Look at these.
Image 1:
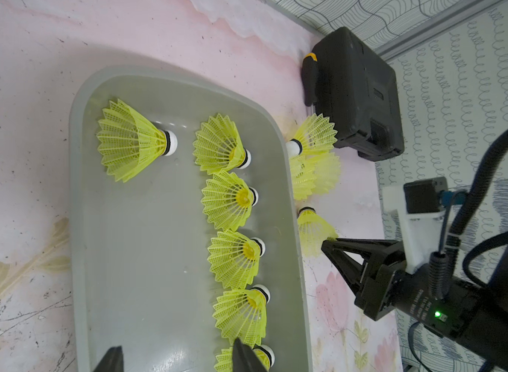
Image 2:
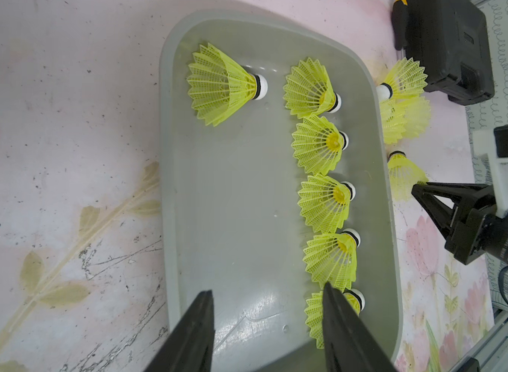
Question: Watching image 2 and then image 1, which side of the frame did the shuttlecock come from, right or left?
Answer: right

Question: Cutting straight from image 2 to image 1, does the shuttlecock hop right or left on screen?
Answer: left

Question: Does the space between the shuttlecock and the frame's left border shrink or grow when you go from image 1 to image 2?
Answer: grow

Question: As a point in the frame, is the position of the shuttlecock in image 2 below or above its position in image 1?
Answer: above

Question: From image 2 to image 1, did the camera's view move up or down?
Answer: up

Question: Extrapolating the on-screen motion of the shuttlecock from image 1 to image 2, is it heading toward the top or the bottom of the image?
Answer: the top

